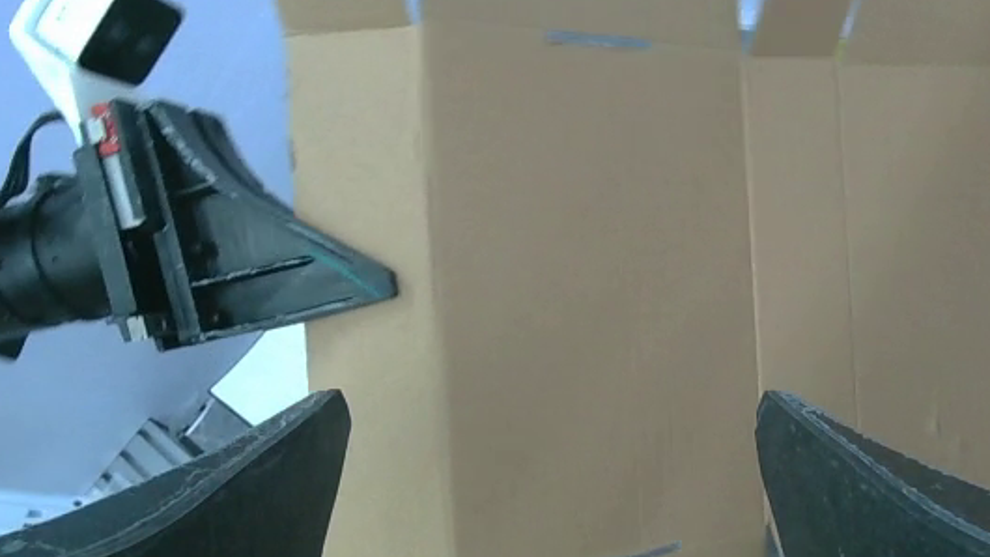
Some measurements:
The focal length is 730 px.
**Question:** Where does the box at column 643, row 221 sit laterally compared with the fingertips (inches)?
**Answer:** Right by 1.9 inches.

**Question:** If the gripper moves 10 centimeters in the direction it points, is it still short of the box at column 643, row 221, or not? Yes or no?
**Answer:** Yes.

